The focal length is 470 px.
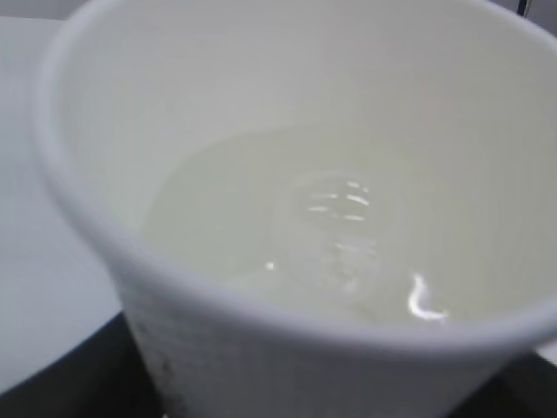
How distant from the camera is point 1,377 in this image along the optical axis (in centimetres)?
21.3

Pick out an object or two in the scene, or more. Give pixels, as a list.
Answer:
- water (312, 219)
- paper cup (298, 343)

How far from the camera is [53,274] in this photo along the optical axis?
0.258 metres

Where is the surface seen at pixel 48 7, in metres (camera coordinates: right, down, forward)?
(-0.263, -0.231, 0.547)

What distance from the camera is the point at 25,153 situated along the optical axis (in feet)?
1.123

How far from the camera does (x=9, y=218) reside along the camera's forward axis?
291 mm

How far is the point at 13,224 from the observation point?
0.287m

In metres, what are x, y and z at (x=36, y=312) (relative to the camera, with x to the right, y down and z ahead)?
(-0.119, 0.051, 0.240)

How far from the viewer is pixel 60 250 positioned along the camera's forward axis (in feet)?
0.892

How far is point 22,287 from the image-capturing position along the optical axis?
0.826ft

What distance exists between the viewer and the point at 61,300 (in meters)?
0.245
